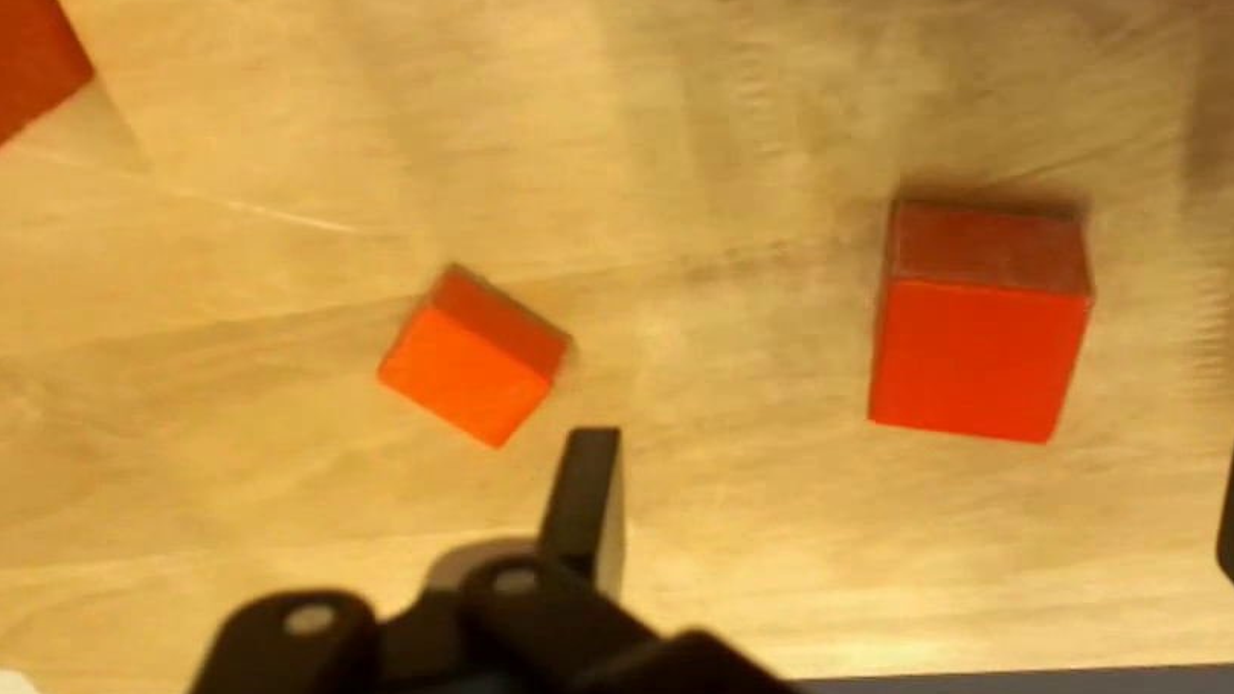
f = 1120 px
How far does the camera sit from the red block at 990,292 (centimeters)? 20.3 centimeters.
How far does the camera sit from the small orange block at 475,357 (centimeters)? 24.5 centimeters.
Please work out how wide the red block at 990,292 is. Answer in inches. 1.5 inches.
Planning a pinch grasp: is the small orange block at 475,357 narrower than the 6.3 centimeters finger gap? Yes.
